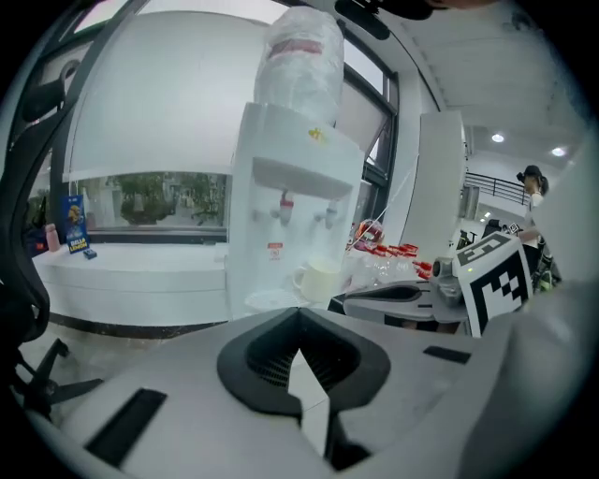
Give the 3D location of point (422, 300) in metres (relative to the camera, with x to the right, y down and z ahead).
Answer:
(0.127, 0.062, 0.111)

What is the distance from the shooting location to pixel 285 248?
330 millimetres

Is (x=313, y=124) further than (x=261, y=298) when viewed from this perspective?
No

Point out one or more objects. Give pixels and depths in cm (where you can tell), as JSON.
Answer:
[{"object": "pale cup", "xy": [318, 278], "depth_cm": 30.8}, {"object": "white water dispenser", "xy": [282, 188]}]

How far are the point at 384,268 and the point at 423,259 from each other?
610 millimetres

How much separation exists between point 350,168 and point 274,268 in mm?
300

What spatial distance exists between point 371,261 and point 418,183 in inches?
37.24

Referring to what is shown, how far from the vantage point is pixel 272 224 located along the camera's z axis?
0.978 feet

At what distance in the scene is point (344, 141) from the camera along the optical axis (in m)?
0.272

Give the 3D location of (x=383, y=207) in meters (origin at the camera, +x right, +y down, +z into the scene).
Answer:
(0.910, -0.355, 1.373)

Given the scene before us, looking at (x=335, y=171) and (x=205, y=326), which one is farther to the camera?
(x=205, y=326)

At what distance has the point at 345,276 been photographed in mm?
936

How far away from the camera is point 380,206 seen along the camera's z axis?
55.07 inches

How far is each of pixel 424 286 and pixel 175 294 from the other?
0.745 m

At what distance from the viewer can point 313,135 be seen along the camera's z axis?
23.4 cm

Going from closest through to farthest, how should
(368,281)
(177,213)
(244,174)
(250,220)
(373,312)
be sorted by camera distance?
1. (373,312)
2. (244,174)
3. (250,220)
4. (177,213)
5. (368,281)

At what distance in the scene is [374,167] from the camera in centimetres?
116.2

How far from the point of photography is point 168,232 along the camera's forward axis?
62.2 cm
